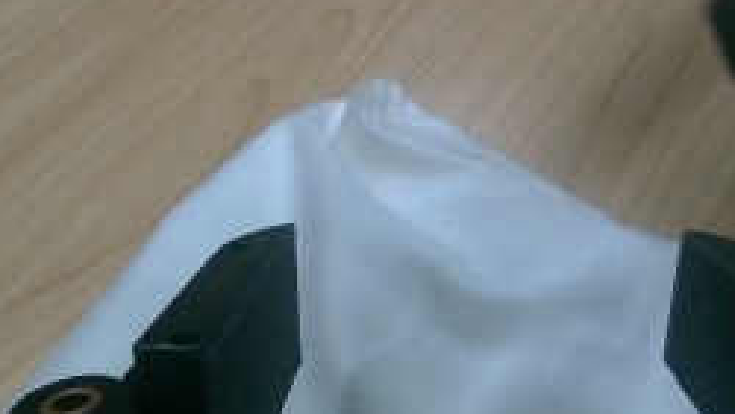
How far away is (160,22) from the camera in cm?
23.2

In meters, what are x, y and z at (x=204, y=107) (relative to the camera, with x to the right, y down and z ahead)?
(-0.051, -0.032, 0.208)

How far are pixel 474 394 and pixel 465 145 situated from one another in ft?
0.244

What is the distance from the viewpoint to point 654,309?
151 mm

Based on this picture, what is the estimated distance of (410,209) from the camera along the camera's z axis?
0.171m

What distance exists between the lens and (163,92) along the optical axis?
0.698ft

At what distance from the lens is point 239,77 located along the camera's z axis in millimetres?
214

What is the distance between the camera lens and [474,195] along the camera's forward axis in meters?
0.173

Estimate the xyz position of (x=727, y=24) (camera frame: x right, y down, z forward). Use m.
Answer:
(0.074, -0.037, 0.124)

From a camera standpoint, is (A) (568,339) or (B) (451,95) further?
(B) (451,95)

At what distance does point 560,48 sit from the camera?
208 millimetres

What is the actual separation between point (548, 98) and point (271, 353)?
14.1 centimetres

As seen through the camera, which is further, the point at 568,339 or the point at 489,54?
the point at 489,54

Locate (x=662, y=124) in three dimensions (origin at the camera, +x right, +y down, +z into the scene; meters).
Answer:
(0.090, -0.025, 0.187)

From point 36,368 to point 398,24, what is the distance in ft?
0.492

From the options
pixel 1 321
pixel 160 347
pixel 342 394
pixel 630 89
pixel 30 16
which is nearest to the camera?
pixel 160 347

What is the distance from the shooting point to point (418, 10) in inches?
8.83

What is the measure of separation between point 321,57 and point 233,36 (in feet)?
0.109

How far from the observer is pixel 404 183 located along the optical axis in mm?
177

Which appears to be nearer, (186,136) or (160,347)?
(160,347)

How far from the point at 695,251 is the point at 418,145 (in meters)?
0.104

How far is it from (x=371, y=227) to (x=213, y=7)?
117 millimetres

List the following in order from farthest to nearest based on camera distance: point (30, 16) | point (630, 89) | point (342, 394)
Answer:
point (30, 16)
point (630, 89)
point (342, 394)
